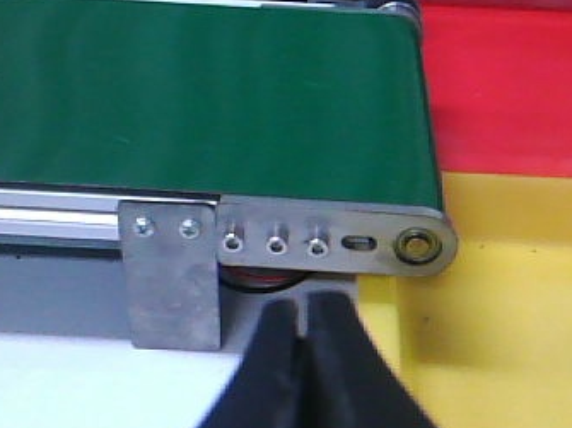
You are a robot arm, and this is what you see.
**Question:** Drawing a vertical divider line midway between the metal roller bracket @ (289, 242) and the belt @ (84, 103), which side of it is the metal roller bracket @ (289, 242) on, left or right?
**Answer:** right

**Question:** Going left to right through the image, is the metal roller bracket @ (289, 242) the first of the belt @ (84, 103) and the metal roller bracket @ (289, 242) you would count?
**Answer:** no

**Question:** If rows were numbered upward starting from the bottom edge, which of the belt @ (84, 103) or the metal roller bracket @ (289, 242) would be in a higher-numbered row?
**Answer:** the belt

